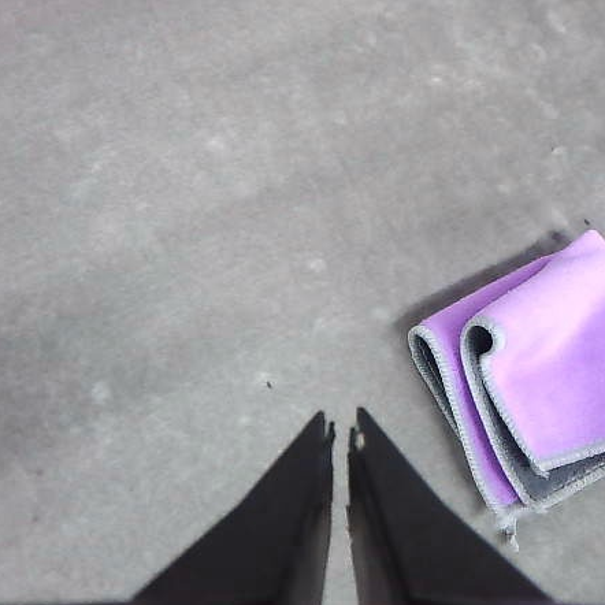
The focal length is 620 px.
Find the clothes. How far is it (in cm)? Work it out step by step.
Pixel: (561, 372)
Edge pixels: (501, 278), (604, 475)
Size in the image = √((604 − 501)² + (475 − 278)²) = 222 px
Actual size ≈ 11.9 cm
Depth = focal length × actual size / size in the image = 620 × 11.9 / 222 = 33.2 cm
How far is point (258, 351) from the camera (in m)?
0.326
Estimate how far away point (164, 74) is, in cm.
35.9
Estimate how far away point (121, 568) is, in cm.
28.6
